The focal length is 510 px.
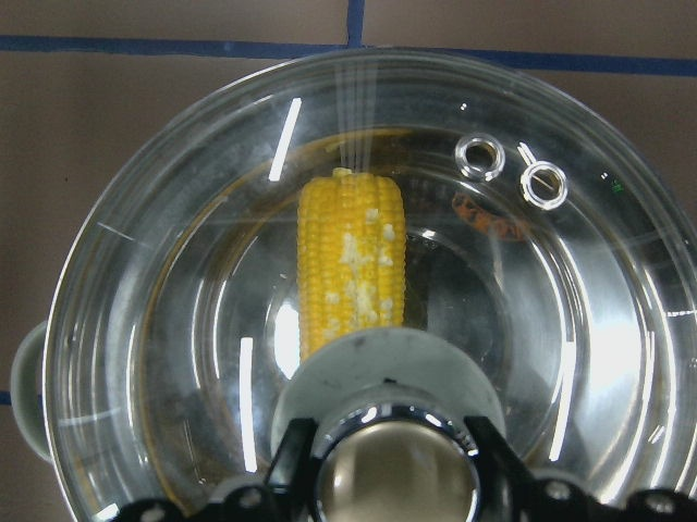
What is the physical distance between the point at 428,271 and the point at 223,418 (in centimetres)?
13.2

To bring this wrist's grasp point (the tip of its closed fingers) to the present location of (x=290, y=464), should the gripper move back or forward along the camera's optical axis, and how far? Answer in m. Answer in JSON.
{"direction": "back", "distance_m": 0.034}

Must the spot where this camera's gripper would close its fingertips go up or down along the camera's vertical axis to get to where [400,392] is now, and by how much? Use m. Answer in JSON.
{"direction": "up", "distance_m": 0.022}

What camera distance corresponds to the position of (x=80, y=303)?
0.183 meters

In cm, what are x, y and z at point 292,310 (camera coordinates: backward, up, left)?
(-28.1, -2.7, 3.2)

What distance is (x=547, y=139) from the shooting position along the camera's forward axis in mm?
182

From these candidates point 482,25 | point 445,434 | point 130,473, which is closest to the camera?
point 445,434

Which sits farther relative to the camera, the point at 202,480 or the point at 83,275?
the point at 202,480

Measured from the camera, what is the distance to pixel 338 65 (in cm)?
17.8

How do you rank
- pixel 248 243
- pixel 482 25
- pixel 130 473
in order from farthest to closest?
pixel 482 25
pixel 248 243
pixel 130 473

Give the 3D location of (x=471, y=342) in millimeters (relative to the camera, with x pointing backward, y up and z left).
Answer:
(-276, -44, -65)

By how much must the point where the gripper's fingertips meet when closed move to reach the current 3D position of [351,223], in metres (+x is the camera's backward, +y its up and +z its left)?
(-0.063, 0.074, 0.012)

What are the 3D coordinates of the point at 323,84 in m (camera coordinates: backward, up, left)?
(-0.181, 0.063, 0.010)

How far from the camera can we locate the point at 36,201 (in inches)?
13.06

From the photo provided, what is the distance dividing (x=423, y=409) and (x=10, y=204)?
1.071 ft

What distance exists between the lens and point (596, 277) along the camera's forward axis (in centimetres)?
21.5

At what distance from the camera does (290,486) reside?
0.383 feet

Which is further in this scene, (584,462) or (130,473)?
(584,462)

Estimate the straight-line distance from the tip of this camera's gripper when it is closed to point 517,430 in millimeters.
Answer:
136

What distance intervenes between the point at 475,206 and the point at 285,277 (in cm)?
10.8

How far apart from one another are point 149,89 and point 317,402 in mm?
258

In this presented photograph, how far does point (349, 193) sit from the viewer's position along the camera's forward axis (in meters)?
0.223

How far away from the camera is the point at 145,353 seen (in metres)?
0.210

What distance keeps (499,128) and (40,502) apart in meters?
0.381

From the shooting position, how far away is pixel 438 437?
4.83 inches

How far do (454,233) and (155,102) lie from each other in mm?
205
